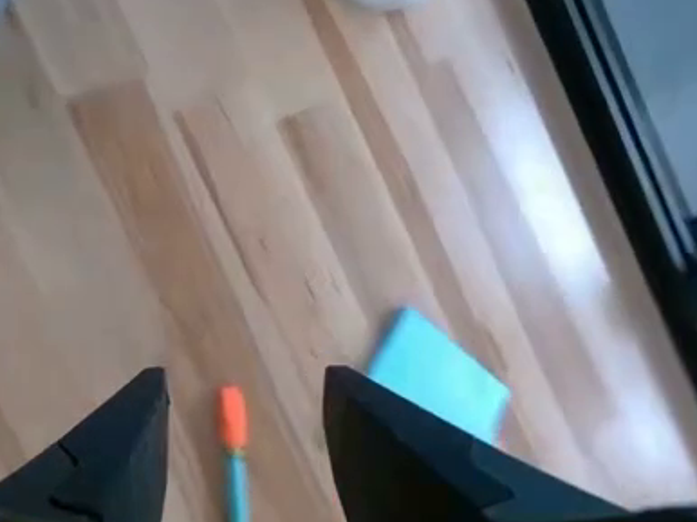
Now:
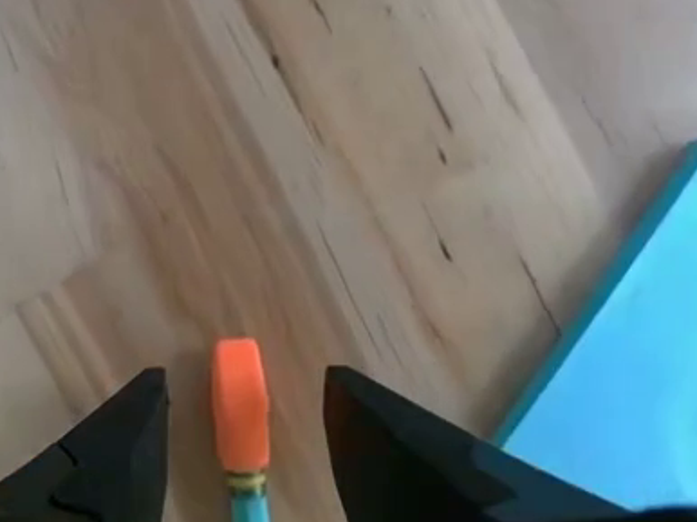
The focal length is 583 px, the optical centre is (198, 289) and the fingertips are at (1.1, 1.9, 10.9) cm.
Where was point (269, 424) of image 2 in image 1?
[240, 425]
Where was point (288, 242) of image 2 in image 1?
[247, 342]
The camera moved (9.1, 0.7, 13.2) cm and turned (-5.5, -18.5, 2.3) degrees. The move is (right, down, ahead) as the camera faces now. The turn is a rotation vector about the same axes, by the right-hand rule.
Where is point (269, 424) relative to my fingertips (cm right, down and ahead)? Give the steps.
In image 1: (240, 425)
Lens distortion: small
Without the rotation = (240, 425) rotated by (5.5, 18.5, -2.3) degrees = (443, 369)
Disparity in x = 443 − 269 = 174 px
Pixels from centre = 443 − 198 = 245 px
Depth = (focal length × move right − pixels from centre × move ahead) ÷ disparity = (583 × 9.1 − 245 × 13.2) ÷ 174 = (5305.3 − 3234) ÷ 174 = 2071.3 ÷ 174 = 11.9 cm
Right of the camera = (x − centre x) × depth ÷ focal length = (269 − 198) × 11.9 ÷ 583 = 1.4 cm
Down from the camera = (y − centre y) × depth ÷ focal length = (424 − 289) × 11.9 ÷ 583 = 2.8 cm
From the fingertips = (right, down, depth) − fingertips = (1.4, 2.8, 11.9) − (1.1, 1.9, 10.9) = (0.3, 0.9, 1.0) cm
Between the fingers? maybe
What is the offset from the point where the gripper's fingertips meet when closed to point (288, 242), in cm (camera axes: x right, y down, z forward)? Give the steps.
In image 1: (247, 342)
Lens distortion: small
Without the rotation = (247, 342) rotated by (5.5, 18.5, -2.3) degrees = (450, 281)
Disparity in x = 450 − 288 = 162 px
Pixels from centre = 450 − 198 = 252 px
Depth = (focal length × move right − pixels from centre × move ahead) ÷ disparity = (583 × 9.1 − 252 × 13.2) ÷ 162 = (5305.3 − 3326.4) ÷ 162 = 1978.9 ÷ 162 = 12.2 cm
Right of the camera = (x − centre x) × depth ÷ focal length = (288 − 198) × 12.2 ÷ 583 = 1.9 cm
Down from the camera = (y − centre y) × depth ÷ focal length = (242 − 289) × 12.2 ÷ 583 = -1.0 cm
From the fingertips = (right, down, depth) − fingertips = (1.9, -1.0, 12.2) − (1.1, 1.9, 10.9) = (0.8, -2.9, 1.3) cm
Between the fingers? no
